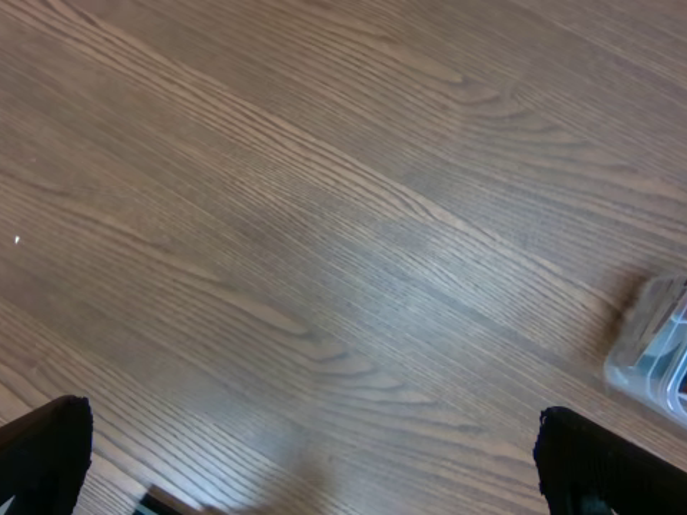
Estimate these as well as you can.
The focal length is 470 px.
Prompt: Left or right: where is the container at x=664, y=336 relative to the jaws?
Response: right

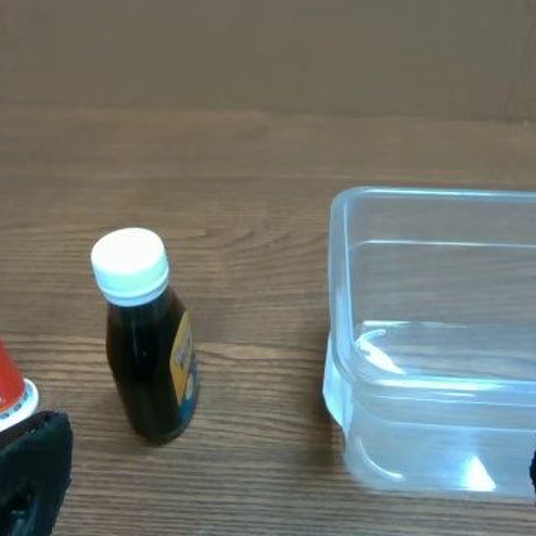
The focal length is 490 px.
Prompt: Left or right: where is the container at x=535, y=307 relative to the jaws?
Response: right

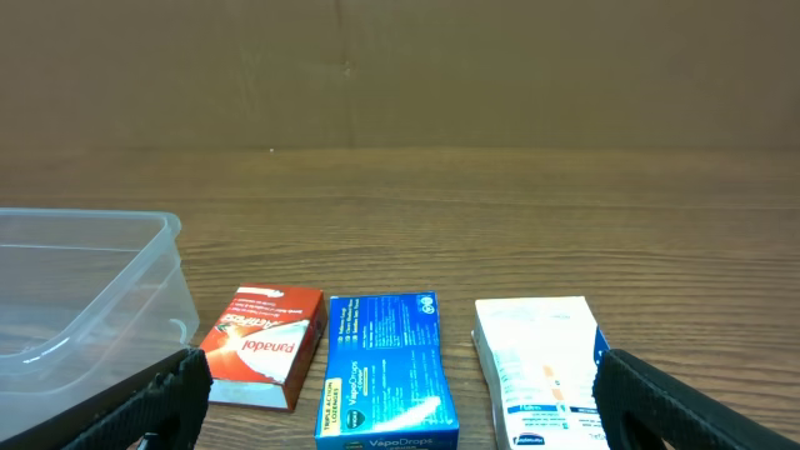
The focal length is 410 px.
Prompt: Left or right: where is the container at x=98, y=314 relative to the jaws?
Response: left

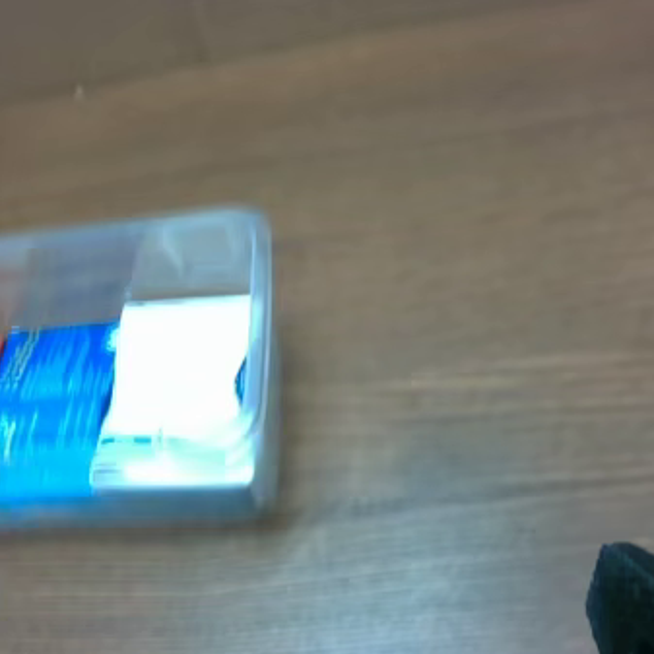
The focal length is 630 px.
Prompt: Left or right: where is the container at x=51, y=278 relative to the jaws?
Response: left

